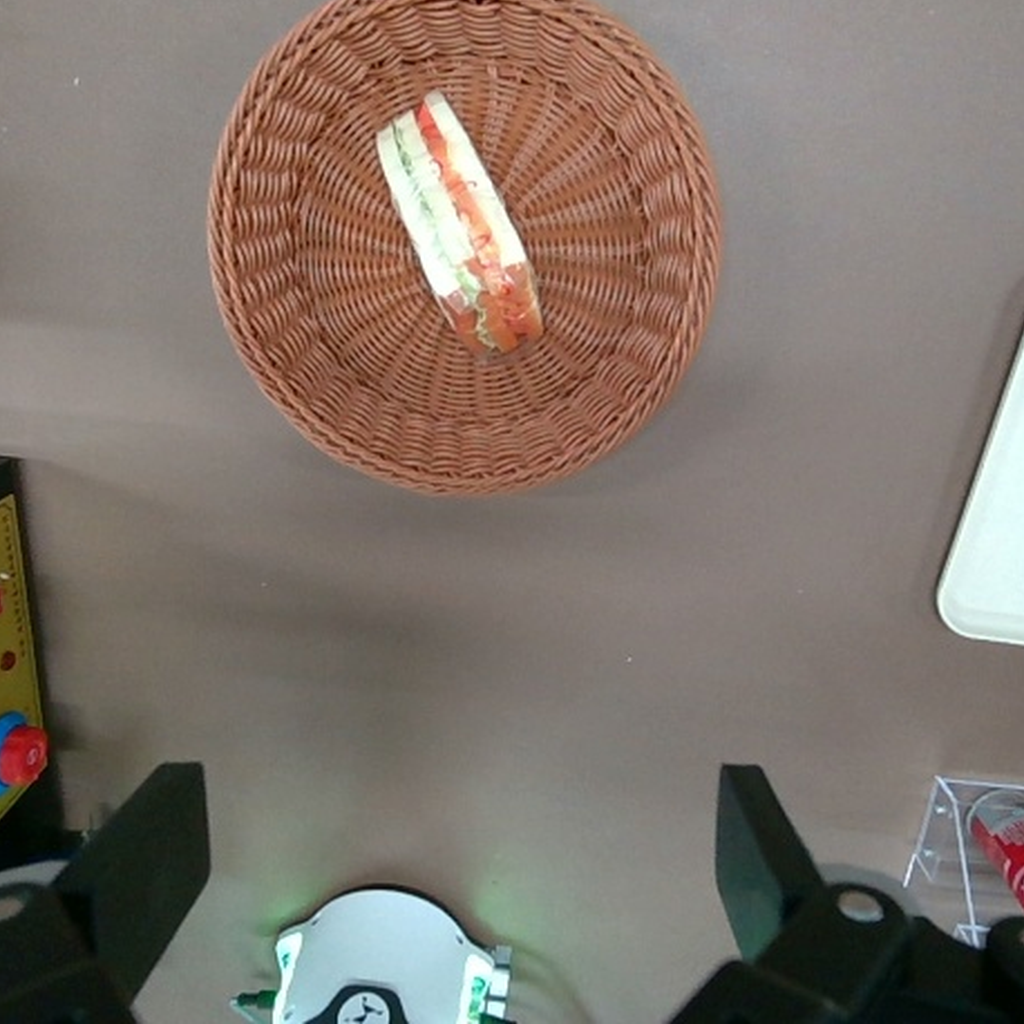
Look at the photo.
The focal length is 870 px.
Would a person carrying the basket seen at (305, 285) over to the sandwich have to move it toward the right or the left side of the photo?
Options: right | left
right
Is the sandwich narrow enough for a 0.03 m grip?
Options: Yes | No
No
